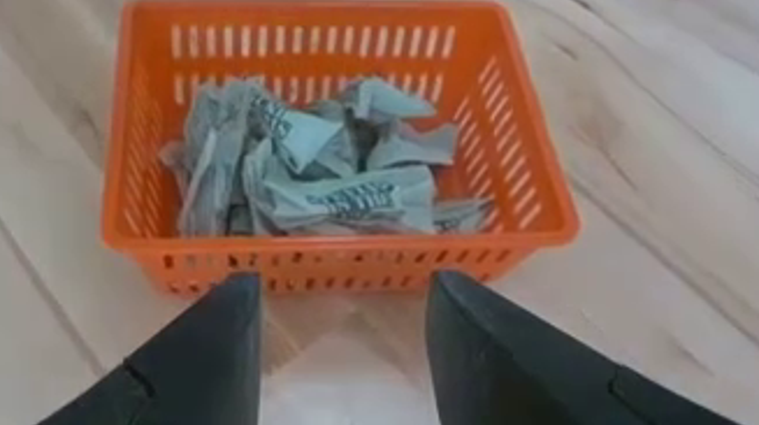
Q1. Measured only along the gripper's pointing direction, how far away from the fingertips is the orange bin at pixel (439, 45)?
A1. Approx. 22.0 centimetres.

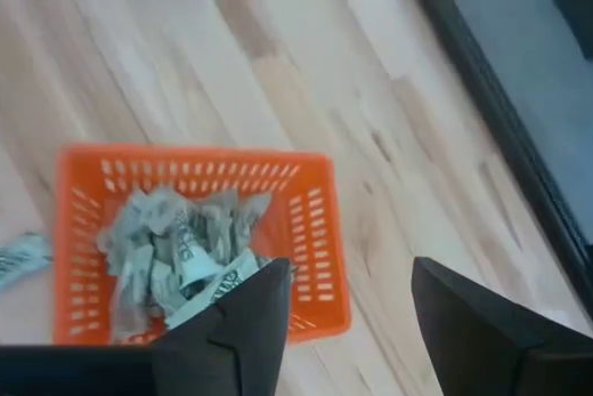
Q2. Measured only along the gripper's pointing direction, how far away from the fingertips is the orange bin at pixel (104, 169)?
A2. Approx. 10.6 centimetres.

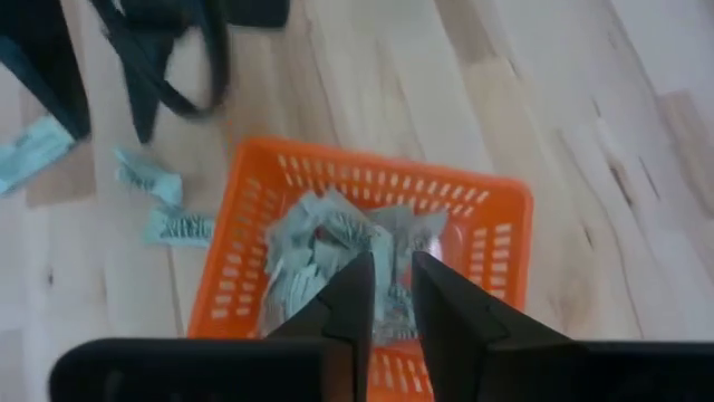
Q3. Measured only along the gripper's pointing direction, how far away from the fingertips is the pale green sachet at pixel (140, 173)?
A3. Approx. 12.7 centimetres.

